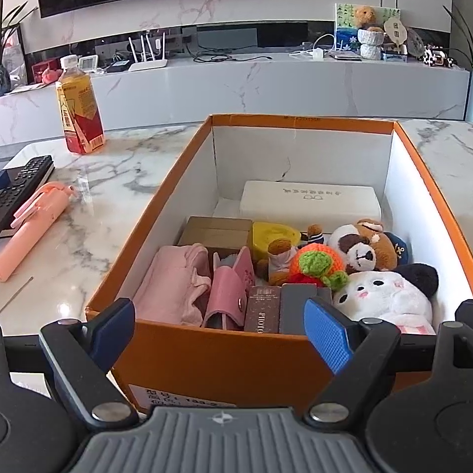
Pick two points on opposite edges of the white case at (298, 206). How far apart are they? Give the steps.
Physical size ≈ 16.0 cm
Edge pixels: (239, 203), (381, 211)
Apparent size = √((381 − 239)² + (211 − 203)²) = 142 px
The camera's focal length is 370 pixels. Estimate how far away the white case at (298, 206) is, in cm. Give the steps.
Distance from the camera = focal length × physical size ÷ apparent size = 370 × 16.0 ÷ 142 = 41.7 cm
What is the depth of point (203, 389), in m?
0.194
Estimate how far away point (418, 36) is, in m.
1.802
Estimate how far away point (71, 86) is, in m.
0.585
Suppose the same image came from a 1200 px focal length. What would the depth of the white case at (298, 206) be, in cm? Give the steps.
Distance from the camera = focal length × physical size ÷ apparent size = 1200 × 16.0 ÷ 142 = 135.2 cm
